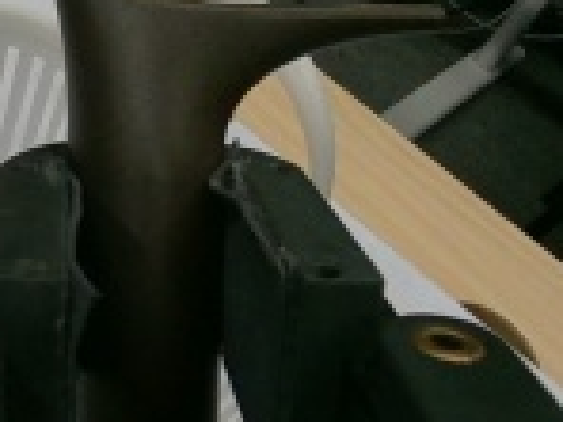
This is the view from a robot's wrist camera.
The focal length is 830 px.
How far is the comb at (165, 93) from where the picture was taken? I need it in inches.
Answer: Approximately 3.6 in.
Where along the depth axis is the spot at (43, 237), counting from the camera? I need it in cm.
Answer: Roughly 7.8 cm.
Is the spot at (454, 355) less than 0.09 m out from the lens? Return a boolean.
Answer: true
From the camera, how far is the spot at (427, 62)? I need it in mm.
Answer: It's roughly 1733 mm from the lens.
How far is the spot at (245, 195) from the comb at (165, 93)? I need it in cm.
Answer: I'd say 1.4 cm.
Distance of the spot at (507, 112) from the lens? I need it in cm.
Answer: Maybe 169.6 cm.
